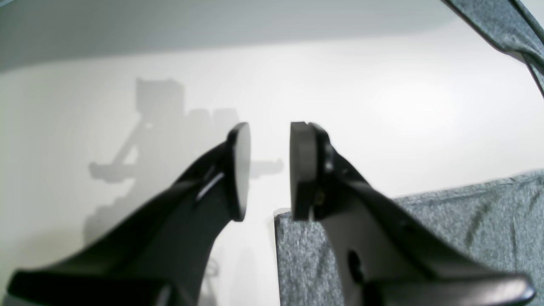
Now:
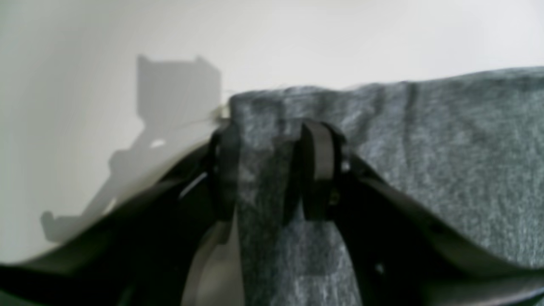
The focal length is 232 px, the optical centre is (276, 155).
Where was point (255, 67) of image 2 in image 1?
[286, 194]
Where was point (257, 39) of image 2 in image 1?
[287, 178]
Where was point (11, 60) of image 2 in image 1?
[156, 191]
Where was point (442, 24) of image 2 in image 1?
[384, 167]
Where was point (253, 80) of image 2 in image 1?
[285, 201]
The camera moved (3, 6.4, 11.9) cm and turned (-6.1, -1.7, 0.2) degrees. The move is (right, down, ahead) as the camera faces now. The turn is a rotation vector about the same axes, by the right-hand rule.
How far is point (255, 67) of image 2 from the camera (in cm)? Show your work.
In image 1: (286, 194)
Lens distortion: small
Without the rotation = (286, 194) rotated by (6.1, 1.7, -0.2) degrees = (293, 169)
Shift in y = 169 - 67 = 102 px
Pixels from centre = 169 - 155 = 14 px
Depth = (focal length * move down - pixels from centre * move ahead) / shift = (232 * 6.4 - 14 * 11.9) / 102 = (1484.8 - 166.6) / 102 = 1318.2 / 102 = 12.9 cm
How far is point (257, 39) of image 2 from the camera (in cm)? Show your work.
In image 1: (287, 178)
Lens distortion: small
Without the rotation = (287, 178) rotated by (6.1, 1.7, -0.2) degrees = (294, 153)
Shift in y = 153 - 39 = 114 px
Pixels from centre = 153 - 155 = -2 px
Depth = (focal length * move down - pixels from centre * move ahead) / shift = (232 * 6.4 - (-2) * 11.9) / 114 = (1484.8 - (-23.8)) / 114 = 1508.6 / 114 = 13.2 cm
